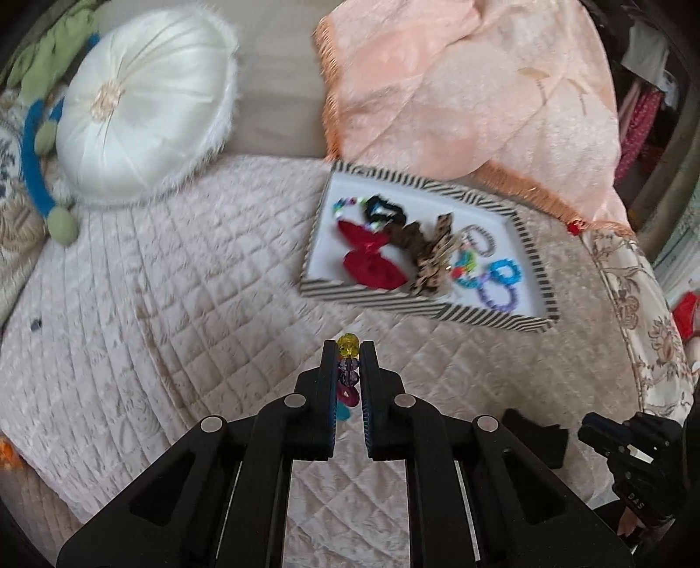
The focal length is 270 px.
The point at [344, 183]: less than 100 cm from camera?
Yep.
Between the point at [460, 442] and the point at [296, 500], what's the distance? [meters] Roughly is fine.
0.18 m.
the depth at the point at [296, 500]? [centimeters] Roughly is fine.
16 cm.
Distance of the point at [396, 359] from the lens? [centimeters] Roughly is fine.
25 cm.
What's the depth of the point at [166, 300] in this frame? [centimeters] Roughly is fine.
25 cm.
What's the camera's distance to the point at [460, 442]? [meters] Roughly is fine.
0.06 m.
